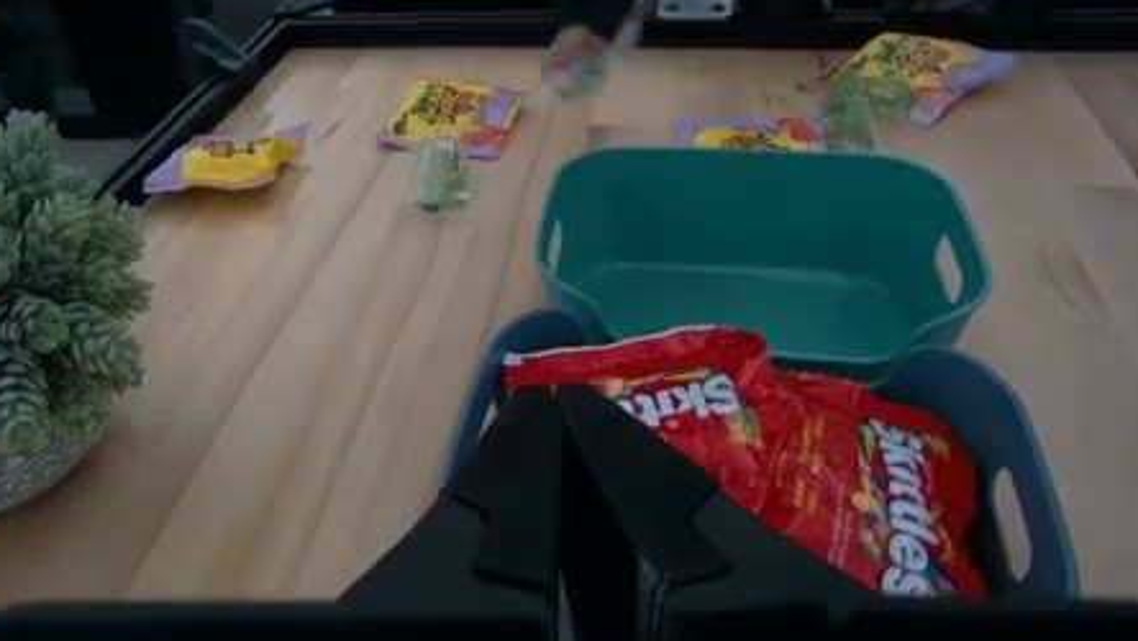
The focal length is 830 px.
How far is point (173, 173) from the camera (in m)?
0.471
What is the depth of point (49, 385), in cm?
26.0
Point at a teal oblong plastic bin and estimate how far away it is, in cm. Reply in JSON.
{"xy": [780, 244], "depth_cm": 36.2}
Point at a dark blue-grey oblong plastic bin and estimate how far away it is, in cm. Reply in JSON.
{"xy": [939, 378], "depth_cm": 25.2}
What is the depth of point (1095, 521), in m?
0.265
